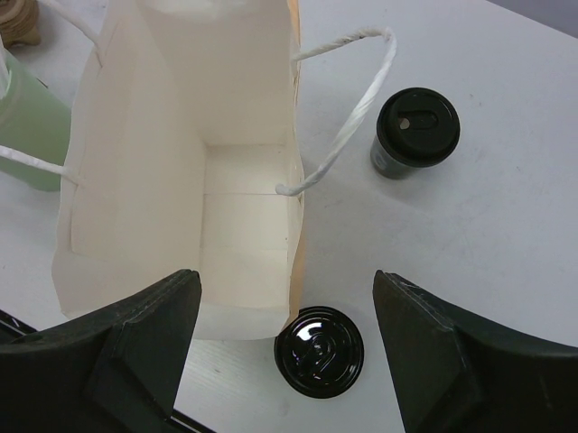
**Question:** Pushed sideways the short way to the frame's border, which border does the paper bag at (183, 146) hit, left or right?
**Answer:** Left

**Question:** Relative to the paper bag at (183, 146), is steering to the left a move toward or away from it?
**Answer:** Toward

